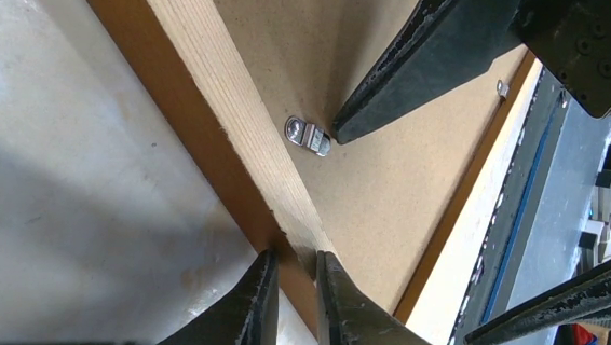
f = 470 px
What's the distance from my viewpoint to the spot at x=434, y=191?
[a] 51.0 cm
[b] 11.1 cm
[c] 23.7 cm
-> c
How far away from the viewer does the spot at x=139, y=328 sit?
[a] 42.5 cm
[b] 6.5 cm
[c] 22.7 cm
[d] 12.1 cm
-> d
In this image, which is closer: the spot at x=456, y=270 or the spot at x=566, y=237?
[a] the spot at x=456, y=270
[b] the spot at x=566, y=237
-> a
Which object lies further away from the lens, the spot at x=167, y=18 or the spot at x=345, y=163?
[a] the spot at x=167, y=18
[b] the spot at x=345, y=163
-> b
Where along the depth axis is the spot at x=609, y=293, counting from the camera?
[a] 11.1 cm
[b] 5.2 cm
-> a
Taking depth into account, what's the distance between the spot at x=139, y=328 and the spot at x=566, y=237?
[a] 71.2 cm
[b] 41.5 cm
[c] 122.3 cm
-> a
